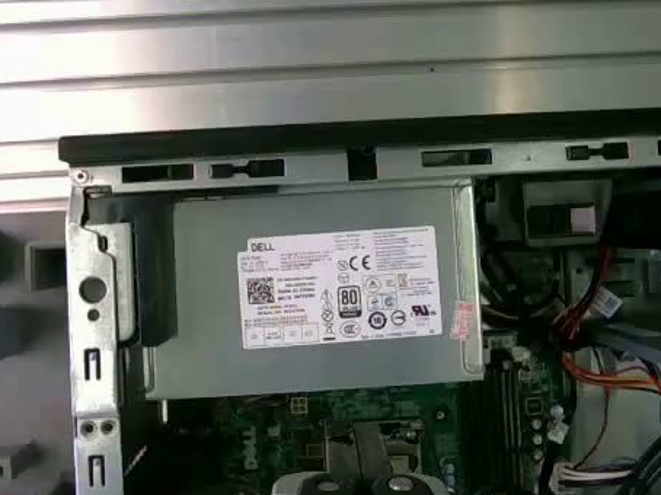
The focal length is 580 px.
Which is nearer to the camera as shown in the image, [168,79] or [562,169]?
[562,169]

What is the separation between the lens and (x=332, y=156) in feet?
0.70

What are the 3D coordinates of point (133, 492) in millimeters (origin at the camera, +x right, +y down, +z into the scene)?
(-75, 93, 222)

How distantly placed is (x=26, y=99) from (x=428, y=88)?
26.9cm

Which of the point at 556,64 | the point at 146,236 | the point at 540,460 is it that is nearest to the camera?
the point at 146,236

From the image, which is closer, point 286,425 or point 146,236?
point 146,236

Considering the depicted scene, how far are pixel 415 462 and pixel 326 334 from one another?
178mm

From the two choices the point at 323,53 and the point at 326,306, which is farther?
the point at 323,53

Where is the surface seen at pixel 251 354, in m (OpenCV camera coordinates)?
(-0.031, 0.041, 0.223)

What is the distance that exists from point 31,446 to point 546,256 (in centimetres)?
35.4

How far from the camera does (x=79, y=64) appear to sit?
374 mm

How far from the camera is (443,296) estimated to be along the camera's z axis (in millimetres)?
226

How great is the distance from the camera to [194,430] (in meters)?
0.36

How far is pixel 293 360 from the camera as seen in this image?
0.736 feet

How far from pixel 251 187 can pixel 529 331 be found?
227mm

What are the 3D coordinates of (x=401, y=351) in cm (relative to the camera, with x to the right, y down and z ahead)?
(2.7, 4.0, 22.6)

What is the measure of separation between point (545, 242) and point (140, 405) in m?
0.17

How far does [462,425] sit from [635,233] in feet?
0.51

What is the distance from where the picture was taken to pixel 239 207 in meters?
0.22

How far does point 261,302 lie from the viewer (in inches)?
8.78

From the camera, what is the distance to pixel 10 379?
0.37m

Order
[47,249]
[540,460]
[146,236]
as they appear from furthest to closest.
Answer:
[540,460], [47,249], [146,236]

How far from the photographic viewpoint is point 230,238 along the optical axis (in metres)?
0.22
